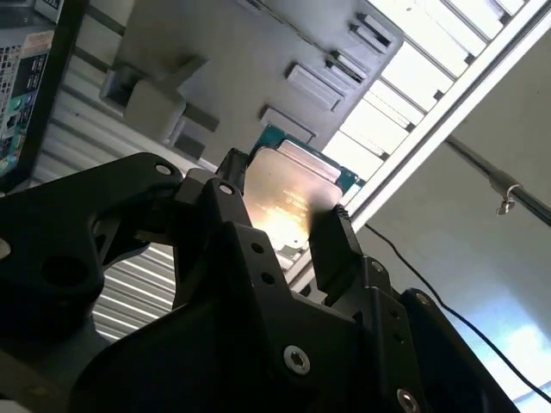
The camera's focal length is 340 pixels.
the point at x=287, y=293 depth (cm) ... 8
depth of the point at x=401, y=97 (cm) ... 34
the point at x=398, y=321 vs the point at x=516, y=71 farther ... point at x=516, y=71
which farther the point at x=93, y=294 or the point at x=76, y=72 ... point at x=76, y=72
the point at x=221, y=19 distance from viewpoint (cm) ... 30
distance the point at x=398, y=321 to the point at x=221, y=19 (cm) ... 30
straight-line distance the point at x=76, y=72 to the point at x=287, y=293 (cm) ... 35
